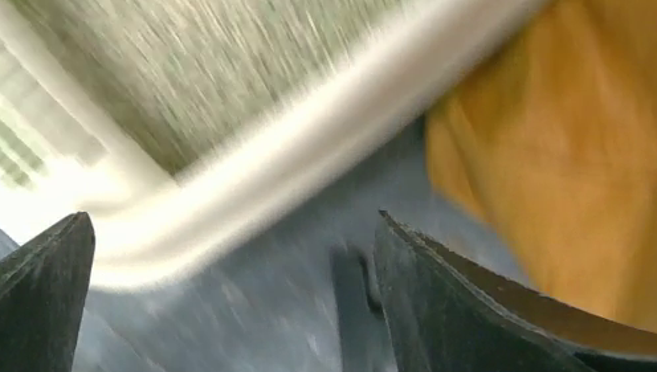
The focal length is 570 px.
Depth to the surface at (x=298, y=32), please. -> 12.5 inches.
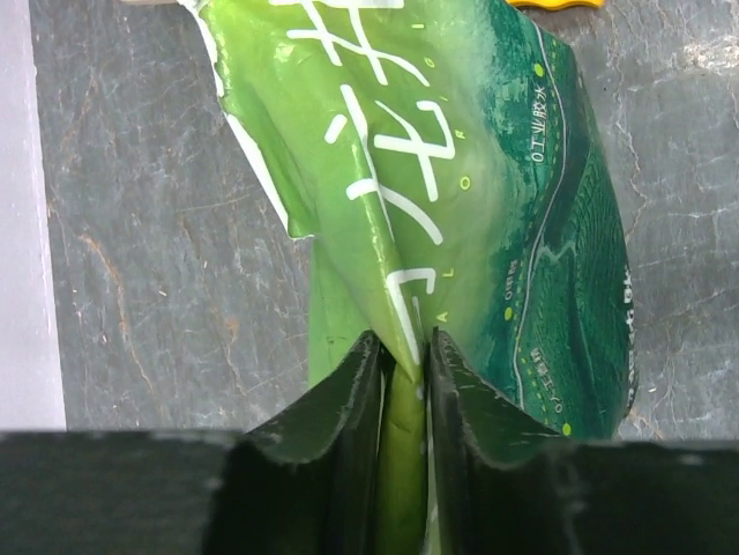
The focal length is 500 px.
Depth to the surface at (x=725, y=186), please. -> 9.7 inches.
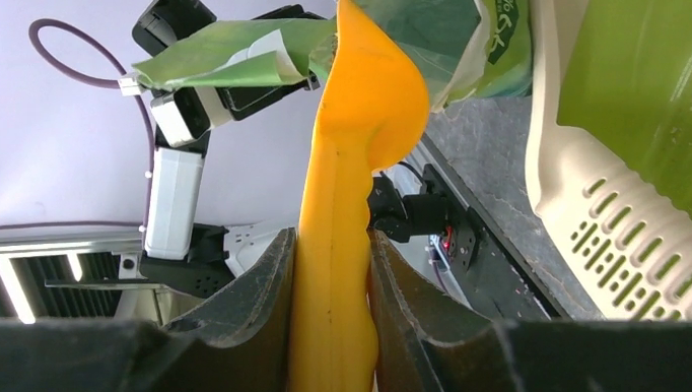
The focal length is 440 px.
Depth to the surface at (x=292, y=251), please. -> 4.7 inches.
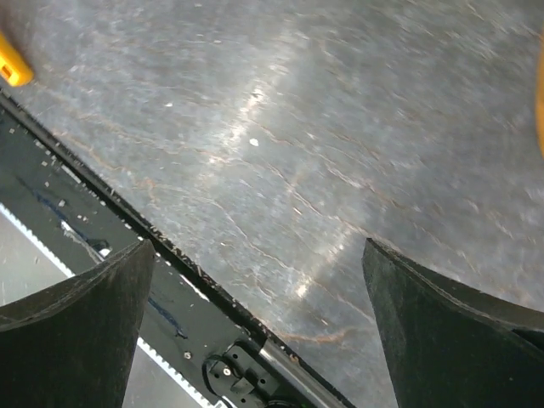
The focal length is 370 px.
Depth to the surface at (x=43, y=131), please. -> 17.2 inches.
